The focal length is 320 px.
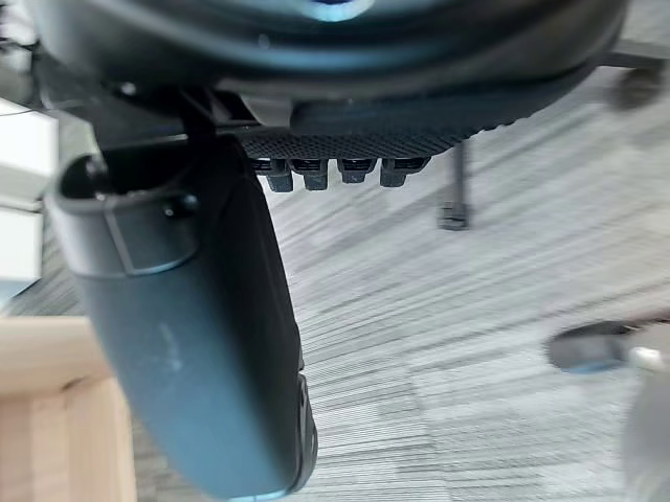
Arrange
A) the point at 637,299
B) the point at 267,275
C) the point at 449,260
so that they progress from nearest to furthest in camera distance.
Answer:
the point at 267,275, the point at 637,299, the point at 449,260

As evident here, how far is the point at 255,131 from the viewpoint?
0.200 ft

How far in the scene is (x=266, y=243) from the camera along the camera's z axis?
6.5 centimetres

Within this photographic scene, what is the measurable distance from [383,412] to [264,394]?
673 millimetres

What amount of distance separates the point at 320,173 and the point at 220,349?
0.084 meters

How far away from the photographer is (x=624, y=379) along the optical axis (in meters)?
0.468

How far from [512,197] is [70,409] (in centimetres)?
144.6

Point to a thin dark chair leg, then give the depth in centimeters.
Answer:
(458, 183), 63.4 centimeters

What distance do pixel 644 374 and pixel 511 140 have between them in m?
0.436

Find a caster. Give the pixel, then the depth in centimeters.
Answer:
(634, 85), 51.1 centimeters

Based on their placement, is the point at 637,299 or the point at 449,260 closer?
the point at 637,299

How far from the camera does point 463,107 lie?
52 millimetres

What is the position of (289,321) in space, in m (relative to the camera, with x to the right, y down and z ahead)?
(-0.012, 0.016, 0.075)

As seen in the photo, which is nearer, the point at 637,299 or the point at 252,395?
the point at 252,395

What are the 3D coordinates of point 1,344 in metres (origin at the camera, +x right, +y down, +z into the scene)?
(-0.735, 0.198, 0.669)

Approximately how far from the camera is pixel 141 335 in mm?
52

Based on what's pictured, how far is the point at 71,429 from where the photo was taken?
1.032m

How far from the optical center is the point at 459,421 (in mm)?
581

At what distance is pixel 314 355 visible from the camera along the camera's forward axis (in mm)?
764
